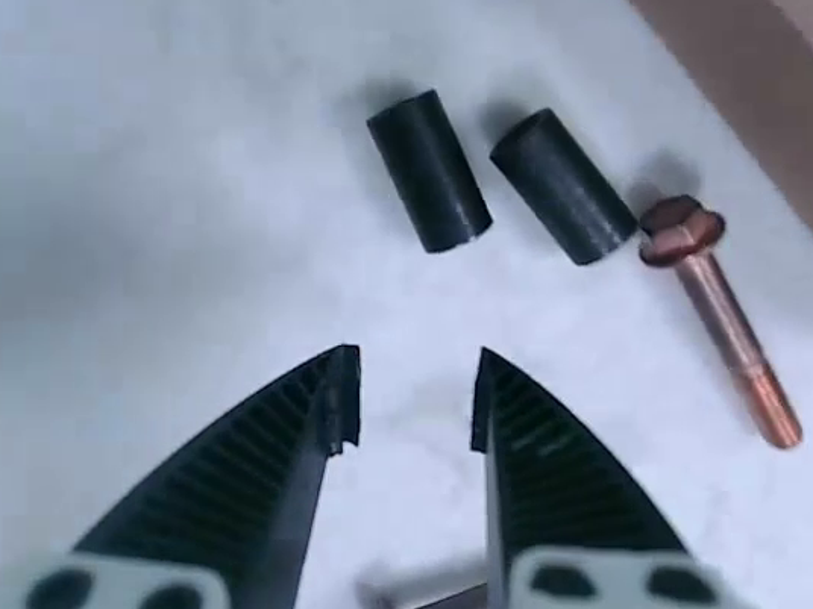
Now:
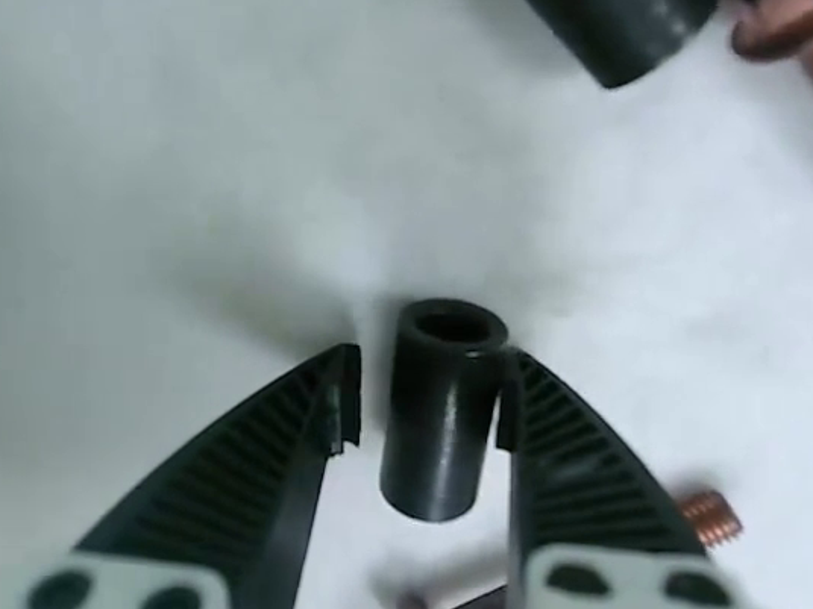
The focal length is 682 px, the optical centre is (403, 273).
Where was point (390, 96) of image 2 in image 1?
[445, 256]
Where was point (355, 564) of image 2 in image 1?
[354, 563]
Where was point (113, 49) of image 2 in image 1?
[295, 204]
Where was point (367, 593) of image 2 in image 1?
[357, 588]
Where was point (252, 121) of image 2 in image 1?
[364, 256]
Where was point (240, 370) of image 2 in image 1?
hidden
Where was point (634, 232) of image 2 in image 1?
[569, 354]
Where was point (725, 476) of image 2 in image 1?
hidden
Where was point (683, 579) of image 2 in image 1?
on the gripper
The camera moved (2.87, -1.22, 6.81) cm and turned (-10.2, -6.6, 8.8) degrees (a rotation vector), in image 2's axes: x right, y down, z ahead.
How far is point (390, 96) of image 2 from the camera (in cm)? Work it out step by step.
In image 1: (445, 256)
Lens distortion: small
Corrected for the turn = (445, 256) rotated by (10.2, 6.6, -8.8) degrees = (514, 119)
Disparity in x = 514 - 390 = 124 px
Pixels from centre = 514 - 403 = 111 px
Depth = (focal length * move right - pixels from centre * move ahead) / disparity = (682 * 2.87 - 111 * 6.81) / 124 = (1957.34 - 755.91) / 124 = 1201.43 / 124 = 9.7 cm
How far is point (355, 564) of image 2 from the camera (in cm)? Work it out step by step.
In image 1: (354, 563)
Lens distortion: small
Corrected for the turn = (354, 563) rotated by (10.2, 6.6, -8.8) degrees = (467, 427)
Disparity in y = 427 - 564 = -137 px
Pixels from centre = 427 - 273 = 154 px
Depth = (focal length * move down - pixels from centre * move ahead) / disparity = (682 * (-1.22) - 154 * 6.81) / (-137) = (-832.04 - 1048.74) / (-137) = -1880.78 / (-137) = 13.7 cm
